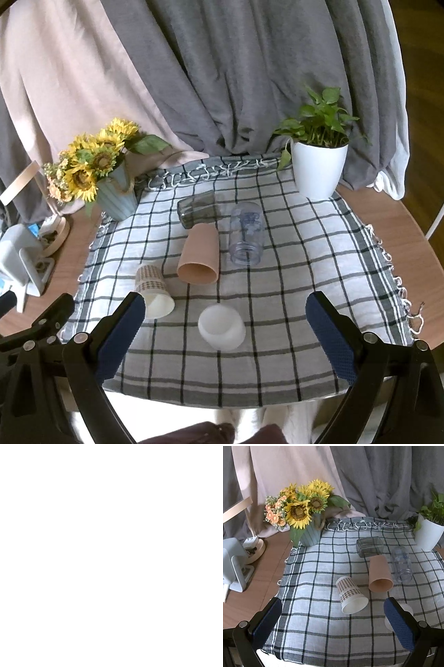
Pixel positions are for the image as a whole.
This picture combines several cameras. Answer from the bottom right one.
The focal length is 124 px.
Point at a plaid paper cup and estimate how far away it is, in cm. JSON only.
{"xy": [350, 595], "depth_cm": 29.8}
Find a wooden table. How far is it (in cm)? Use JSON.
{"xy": [253, 587], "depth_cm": 42.3}
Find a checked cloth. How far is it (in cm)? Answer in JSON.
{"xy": [313, 627], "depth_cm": 30.8}
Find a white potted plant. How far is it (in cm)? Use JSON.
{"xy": [430, 526], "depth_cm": 37.0}
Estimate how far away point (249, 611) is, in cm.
35.0
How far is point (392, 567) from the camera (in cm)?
42.5
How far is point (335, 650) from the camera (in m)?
0.26
